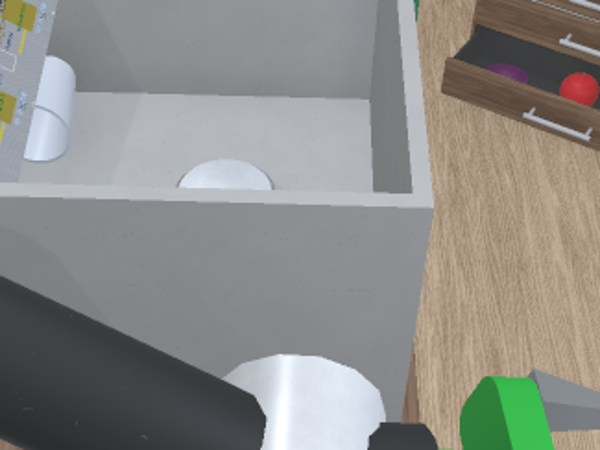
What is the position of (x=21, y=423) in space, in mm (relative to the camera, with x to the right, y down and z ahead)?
(-132, 94, 503)

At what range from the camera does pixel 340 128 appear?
1.014 m

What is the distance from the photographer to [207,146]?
0.990 meters

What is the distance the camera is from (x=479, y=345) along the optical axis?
1914mm

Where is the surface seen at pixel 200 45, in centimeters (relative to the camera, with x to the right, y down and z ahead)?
(-9.3, -16.7, 100.7)

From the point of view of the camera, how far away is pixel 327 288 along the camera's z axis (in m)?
0.664

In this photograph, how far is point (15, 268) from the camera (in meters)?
0.657

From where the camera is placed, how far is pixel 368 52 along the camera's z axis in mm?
1010

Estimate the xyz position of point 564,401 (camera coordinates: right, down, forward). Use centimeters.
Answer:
(15.0, 10.0, 61.0)

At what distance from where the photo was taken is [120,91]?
1.045 meters

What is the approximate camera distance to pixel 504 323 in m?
1.954

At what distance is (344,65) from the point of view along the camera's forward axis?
102.0 centimetres
